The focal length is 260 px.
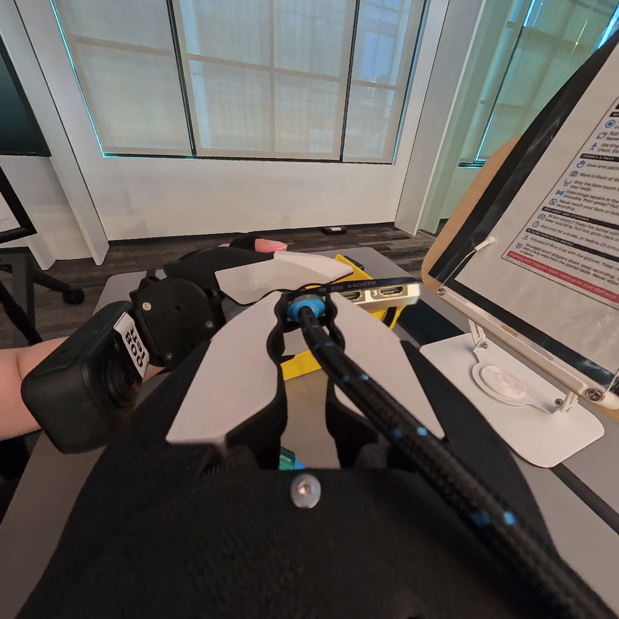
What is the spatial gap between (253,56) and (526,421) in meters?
3.06

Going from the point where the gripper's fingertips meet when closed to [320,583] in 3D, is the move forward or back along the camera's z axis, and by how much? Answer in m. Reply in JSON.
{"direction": "back", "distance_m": 0.106}

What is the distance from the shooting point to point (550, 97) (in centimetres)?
355.6

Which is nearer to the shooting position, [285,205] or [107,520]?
[107,520]

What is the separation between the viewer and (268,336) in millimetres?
97

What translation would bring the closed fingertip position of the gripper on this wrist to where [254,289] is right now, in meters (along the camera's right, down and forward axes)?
(-0.036, -0.006, 0.030)

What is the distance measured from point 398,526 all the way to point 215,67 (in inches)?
120.09

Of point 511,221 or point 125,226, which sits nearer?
point 511,221

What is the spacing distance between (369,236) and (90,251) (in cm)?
277.3

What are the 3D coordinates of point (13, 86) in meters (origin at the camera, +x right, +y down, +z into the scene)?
(-0.985, -0.741, 0.863)

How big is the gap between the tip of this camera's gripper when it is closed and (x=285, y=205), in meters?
3.01

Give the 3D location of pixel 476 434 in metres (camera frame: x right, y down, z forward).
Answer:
(0.041, 0.031, 0.064)

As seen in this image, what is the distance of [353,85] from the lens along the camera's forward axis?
2603 millimetres

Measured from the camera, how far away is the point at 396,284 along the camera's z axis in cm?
15.8

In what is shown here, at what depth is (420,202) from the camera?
3.15m

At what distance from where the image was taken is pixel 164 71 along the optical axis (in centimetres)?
205.7

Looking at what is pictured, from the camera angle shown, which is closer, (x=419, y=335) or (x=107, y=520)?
(x=107, y=520)

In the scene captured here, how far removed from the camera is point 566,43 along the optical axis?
126.44 inches

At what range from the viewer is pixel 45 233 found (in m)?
2.08

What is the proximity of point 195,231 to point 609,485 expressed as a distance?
3.02 meters

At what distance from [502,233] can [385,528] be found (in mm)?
406

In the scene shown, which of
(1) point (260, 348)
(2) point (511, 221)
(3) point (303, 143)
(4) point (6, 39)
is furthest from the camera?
(3) point (303, 143)

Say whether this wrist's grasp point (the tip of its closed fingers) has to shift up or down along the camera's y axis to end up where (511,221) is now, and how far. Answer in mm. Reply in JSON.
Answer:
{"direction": "up", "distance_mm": 107}

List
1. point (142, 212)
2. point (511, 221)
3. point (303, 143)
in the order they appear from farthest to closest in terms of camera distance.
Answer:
point (303, 143) → point (142, 212) → point (511, 221)

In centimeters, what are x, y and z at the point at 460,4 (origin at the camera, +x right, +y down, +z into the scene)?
(137.7, -277.9, 236.2)

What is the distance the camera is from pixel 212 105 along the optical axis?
2280 millimetres

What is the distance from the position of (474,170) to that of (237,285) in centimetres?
467.5
